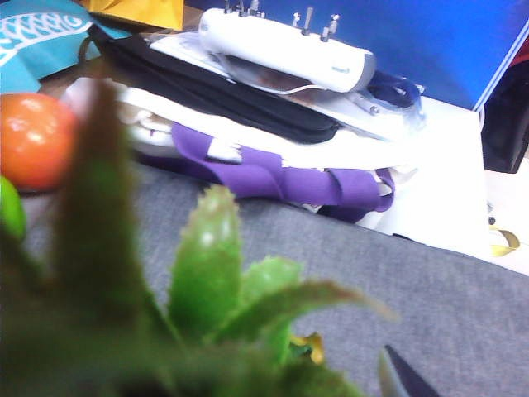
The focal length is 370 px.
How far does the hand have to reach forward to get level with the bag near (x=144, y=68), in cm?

about 31.1 centimeters

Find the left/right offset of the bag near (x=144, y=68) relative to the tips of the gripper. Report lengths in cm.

left 11.6 centimeters

